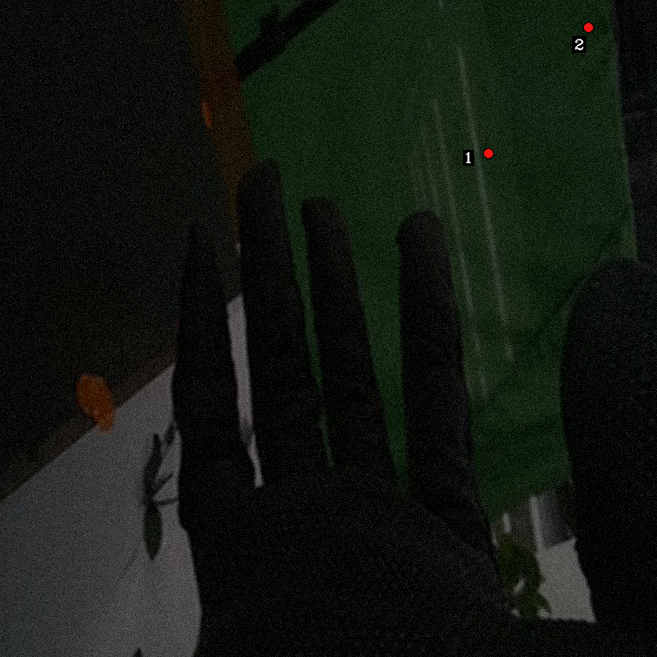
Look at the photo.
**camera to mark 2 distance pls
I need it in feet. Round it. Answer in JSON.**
{"value_ft": 4}

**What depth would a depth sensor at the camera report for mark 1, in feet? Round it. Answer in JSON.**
{"value_ft": 4}

